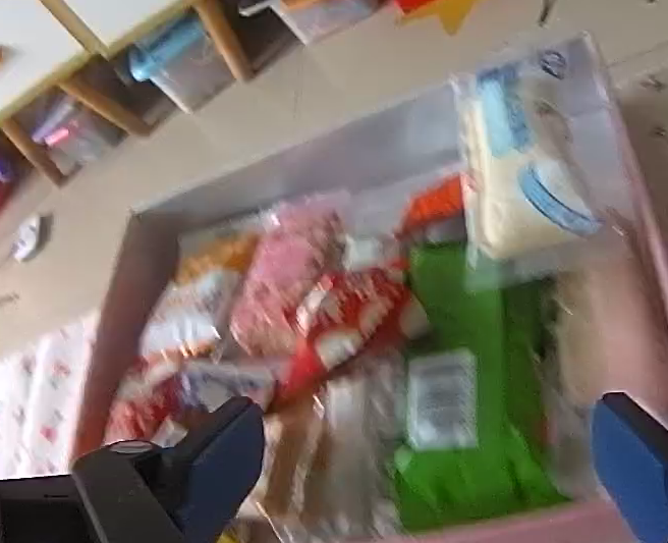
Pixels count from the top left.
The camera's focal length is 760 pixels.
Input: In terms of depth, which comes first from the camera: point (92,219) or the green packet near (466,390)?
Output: green packet near (466,390)
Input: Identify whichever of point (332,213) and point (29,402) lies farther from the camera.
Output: point (29,402)
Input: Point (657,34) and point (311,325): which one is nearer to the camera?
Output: point (311,325)
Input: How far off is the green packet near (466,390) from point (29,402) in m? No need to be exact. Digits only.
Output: 0.32
